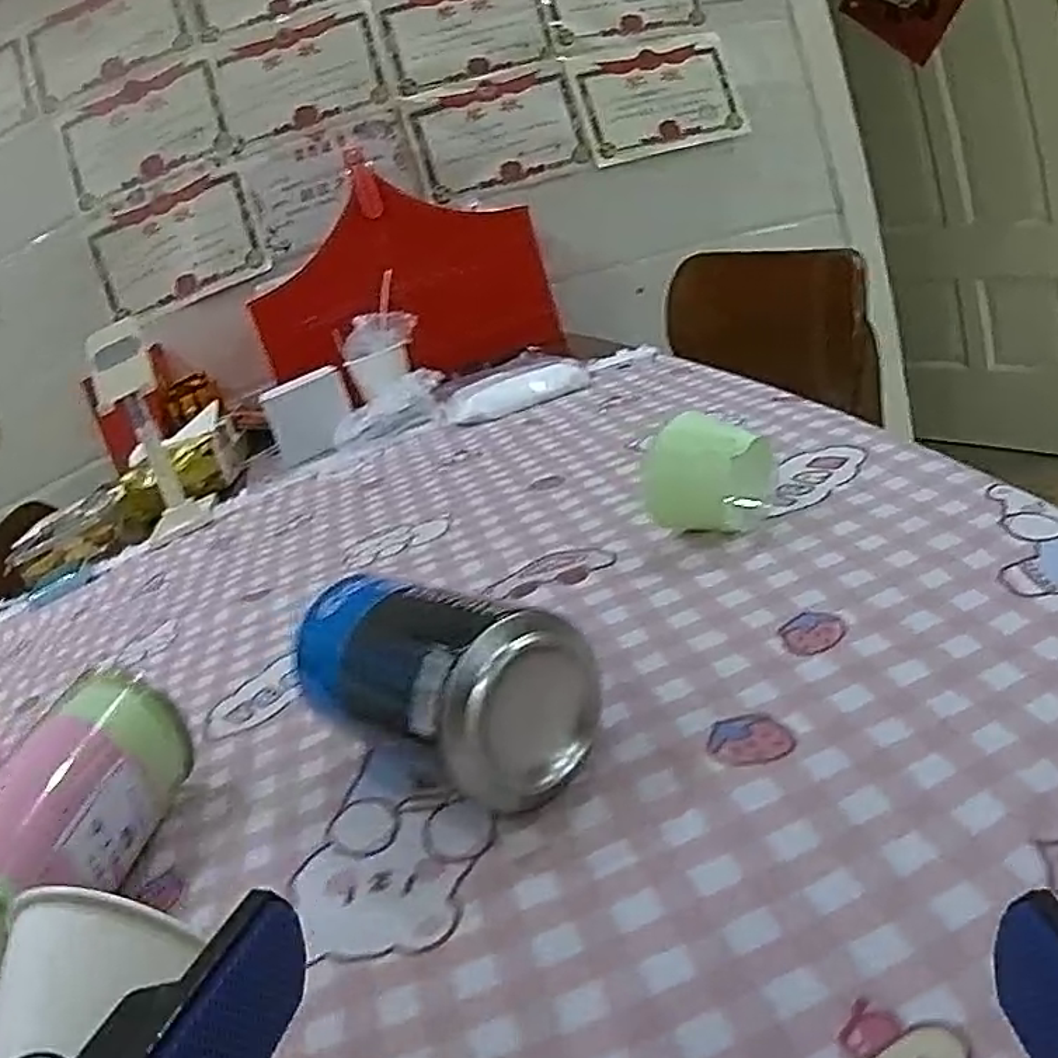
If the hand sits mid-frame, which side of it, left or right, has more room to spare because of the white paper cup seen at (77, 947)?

right

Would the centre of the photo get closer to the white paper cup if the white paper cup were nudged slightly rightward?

yes

